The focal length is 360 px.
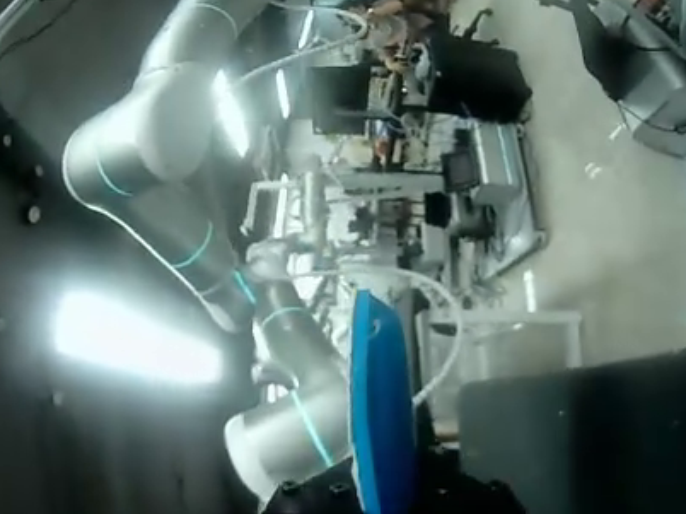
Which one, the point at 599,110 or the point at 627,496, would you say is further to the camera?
the point at 599,110

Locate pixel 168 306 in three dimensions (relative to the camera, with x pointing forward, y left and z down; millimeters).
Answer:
(3855, 2061, 490)

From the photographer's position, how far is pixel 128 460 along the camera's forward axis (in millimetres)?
2831

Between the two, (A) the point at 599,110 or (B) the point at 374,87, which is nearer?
(A) the point at 599,110

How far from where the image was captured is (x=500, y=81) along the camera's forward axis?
5.510ft

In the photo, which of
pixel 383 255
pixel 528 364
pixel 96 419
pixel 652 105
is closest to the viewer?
pixel 652 105

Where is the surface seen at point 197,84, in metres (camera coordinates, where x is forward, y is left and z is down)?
(0.374, 0.178, -0.212)

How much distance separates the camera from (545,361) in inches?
58.19

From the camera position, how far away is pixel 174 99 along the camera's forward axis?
346 millimetres

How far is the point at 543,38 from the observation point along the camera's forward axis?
4.745 ft

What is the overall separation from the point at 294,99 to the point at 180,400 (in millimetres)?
5606

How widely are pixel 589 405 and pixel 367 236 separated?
3756 mm

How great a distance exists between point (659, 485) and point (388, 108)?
215.4cm

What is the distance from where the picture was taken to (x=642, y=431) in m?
0.16

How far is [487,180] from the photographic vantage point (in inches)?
65.59

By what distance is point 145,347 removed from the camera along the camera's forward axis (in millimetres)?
2435

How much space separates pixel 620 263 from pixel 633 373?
1120 millimetres
